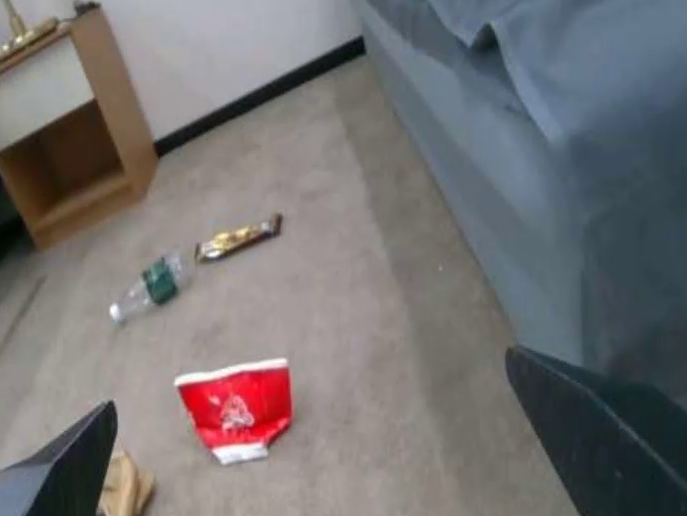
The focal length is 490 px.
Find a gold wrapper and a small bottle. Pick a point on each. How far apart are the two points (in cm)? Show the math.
Gold wrapper: pixel (229, 241), depth ≈ 109.8 cm
Small bottle: pixel (169, 274), depth ≈ 102.7 cm
Offset in the image plane ≈ 13.1 cm
Depth offset = 109.8 - 102.7 = 7.1 cm
Total distance = √(offset in the image plane² + depth offset²) = √(13.1² + 7.1²) = 14.9 cm
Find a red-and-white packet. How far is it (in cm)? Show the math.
Pixel: (239, 404)
Opposite edges: (193, 421), (290, 404)
Apparent span = √((290 - 193)² + (421 - 404)²) = 98 px
True span ≈ 14.0 cm
Distance from the camera = focal length × true span / apparent span = 490 × 14.0 / 98 = 70.0 cm
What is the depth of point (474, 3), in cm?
49.9
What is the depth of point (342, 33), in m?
1.68
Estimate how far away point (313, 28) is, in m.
1.68
